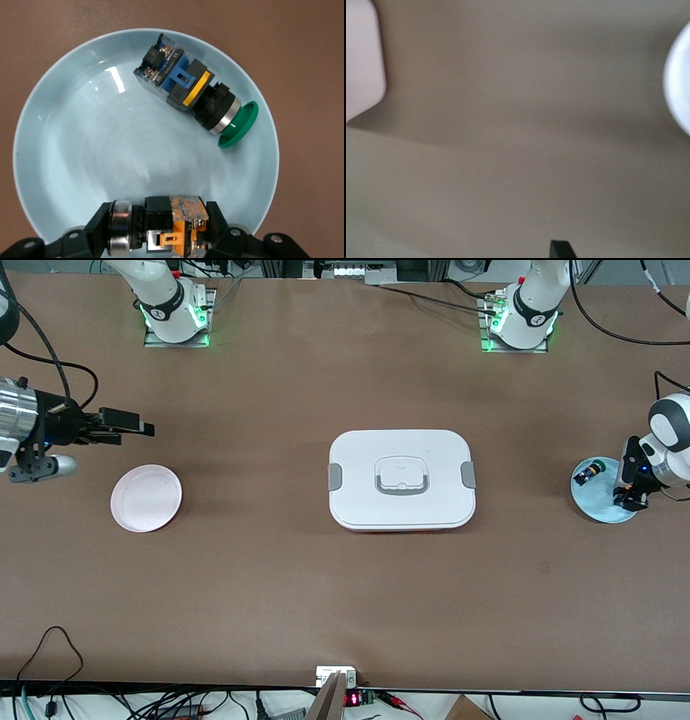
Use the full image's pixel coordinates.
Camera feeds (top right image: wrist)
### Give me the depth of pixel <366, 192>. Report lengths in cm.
73 cm

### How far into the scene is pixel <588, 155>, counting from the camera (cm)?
52 cm

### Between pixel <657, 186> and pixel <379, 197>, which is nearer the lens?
Pixel <657, 186>

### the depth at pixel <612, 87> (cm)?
47 cm

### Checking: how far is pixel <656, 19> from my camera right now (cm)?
43 cm

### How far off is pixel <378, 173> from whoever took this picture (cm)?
69 cm

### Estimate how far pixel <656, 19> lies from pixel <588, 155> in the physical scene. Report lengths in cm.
19 cm

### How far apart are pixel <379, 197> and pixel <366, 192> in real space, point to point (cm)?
3 cm

